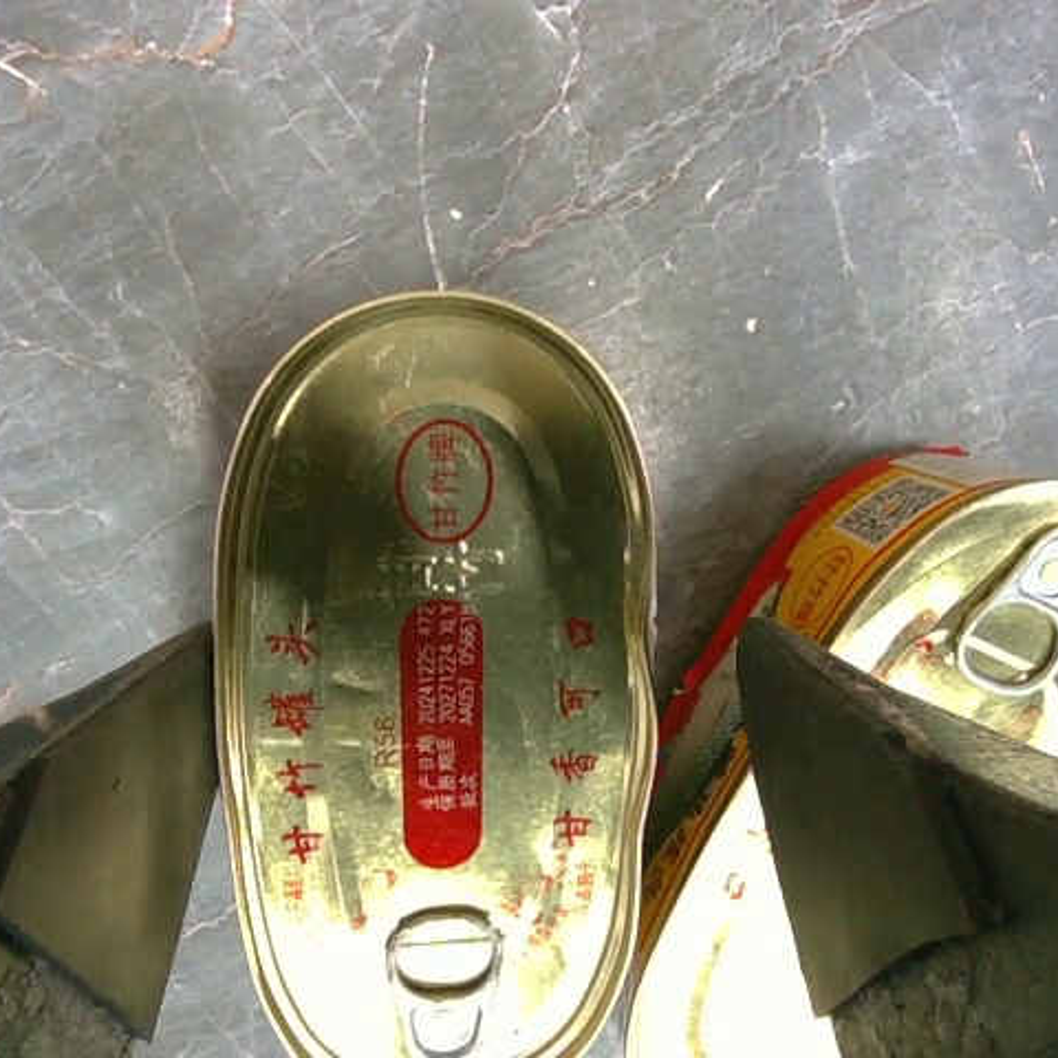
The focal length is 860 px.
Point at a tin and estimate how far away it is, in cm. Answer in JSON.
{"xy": [435, 556], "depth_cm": 13.4}
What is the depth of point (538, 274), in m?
0.167
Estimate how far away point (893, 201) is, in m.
0.171
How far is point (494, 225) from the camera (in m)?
0.164
